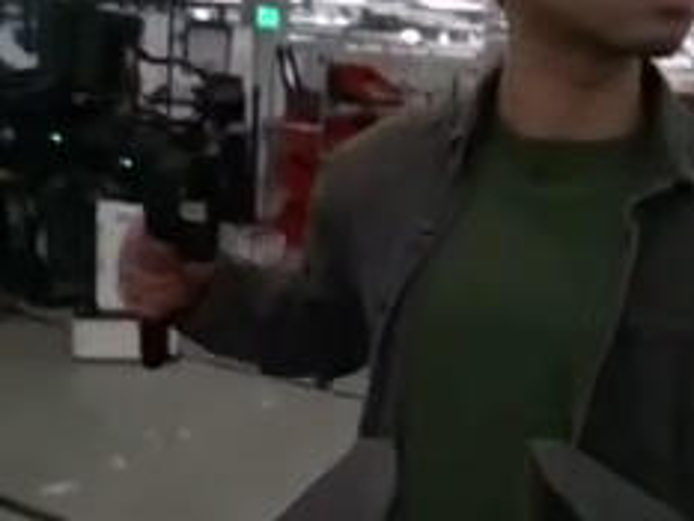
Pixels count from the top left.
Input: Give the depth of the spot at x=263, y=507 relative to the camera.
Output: 3.19 metres
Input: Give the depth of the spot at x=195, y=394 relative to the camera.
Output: 4.25 metres
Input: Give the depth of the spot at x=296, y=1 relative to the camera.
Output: 5.38 metres
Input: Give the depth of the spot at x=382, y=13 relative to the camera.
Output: 5.40 metres
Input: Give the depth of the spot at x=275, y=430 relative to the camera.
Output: 3.90 metres
